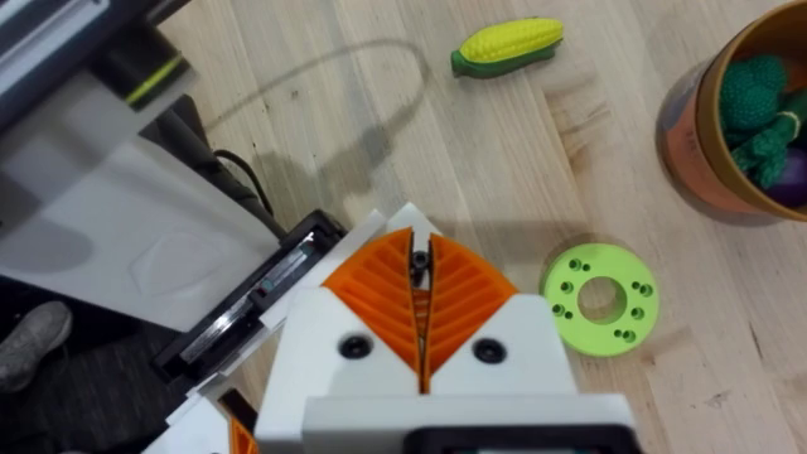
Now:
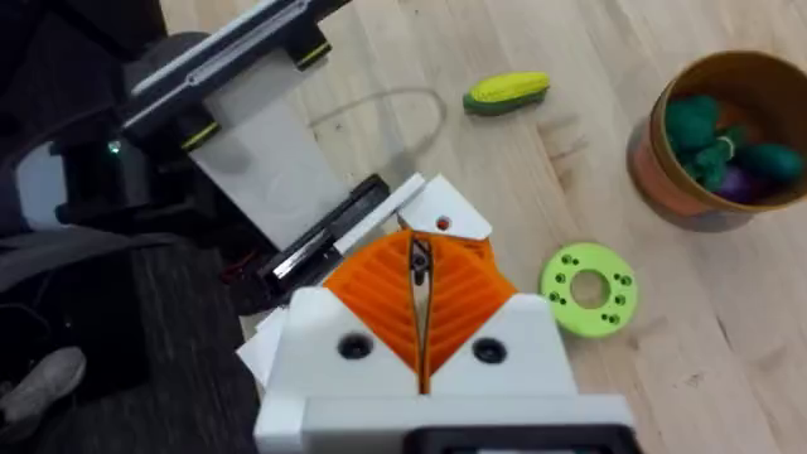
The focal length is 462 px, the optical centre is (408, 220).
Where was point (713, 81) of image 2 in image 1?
[784, 36]
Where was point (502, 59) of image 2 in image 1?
[503, 1]
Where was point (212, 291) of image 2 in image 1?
hidden
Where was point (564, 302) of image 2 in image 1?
[570, 315]
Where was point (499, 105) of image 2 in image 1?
[498, 63]
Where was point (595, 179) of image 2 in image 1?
[615, 160]
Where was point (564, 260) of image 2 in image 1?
[572, 265]
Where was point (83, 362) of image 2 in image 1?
[69, 316]
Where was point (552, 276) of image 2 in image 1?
[557, 285]
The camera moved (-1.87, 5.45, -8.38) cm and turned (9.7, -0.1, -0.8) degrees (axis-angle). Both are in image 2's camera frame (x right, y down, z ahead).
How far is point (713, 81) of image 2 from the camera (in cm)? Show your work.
In image 1: (784, 36)
Lens distortion: small
Without the rotation = (784, 36) rotated by (-9.7, 0.1, 0.8) degrees = (769, 126)
Parallax in x = 769 − 713 = 56 px
Pixels from centre = 769 − 408 = 361 px
Depth = (focal length × move right − pixels from centre × move ahead) ÷ parallax = (462 × (-1.87) − 361 × (-8.38)) ÷ 56 = (-863.94 − (-3025.18)) ÷ 56 = 2161.24 ÷ 56 = 38.6 cm
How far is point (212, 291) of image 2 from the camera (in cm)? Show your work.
In image 1: hidden, so can't triangulate
Depth ≈ 125.4 cm
